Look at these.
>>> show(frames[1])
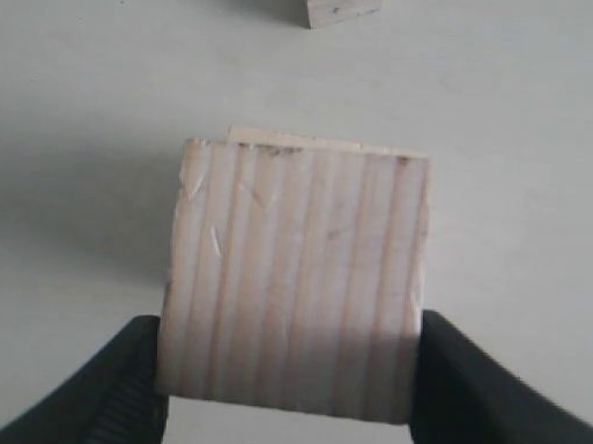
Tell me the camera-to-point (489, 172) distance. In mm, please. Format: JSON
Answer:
{"value_mm": 296}
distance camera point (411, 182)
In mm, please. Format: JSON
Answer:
{"value_mm": 103}
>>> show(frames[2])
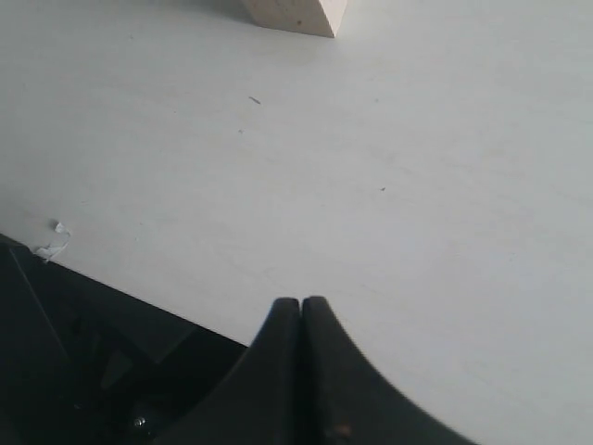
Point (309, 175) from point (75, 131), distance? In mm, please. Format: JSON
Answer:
{"value_mm": 272}
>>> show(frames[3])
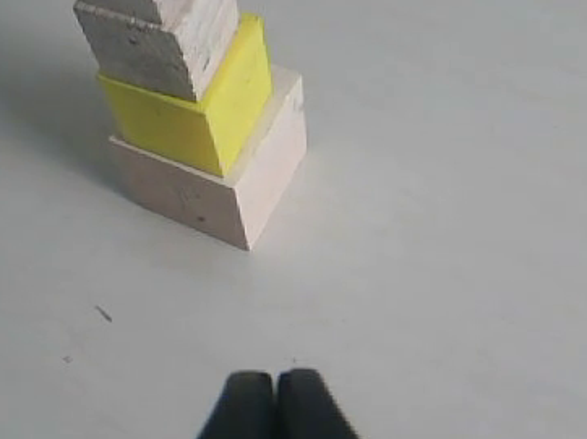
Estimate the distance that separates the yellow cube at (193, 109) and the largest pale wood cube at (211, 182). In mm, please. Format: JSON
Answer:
{"value_mm": 61}
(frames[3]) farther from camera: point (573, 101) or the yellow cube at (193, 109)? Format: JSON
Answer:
{"value": "point (573, 101)"}
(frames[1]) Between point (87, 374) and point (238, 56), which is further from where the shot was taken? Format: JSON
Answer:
{"value": "point (238, 56)"}
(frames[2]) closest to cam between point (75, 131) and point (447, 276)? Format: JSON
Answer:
{"value": "point (447, 276)"}
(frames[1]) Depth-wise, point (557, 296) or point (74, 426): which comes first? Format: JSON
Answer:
{"value": "point (74, 426)"}
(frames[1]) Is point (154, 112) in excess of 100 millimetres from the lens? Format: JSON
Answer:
{"value": true}
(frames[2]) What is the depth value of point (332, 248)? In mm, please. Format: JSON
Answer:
{"value_mm": 394}
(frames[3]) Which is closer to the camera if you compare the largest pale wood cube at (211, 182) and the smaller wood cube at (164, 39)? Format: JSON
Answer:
{"value": "smaller wood cube"}
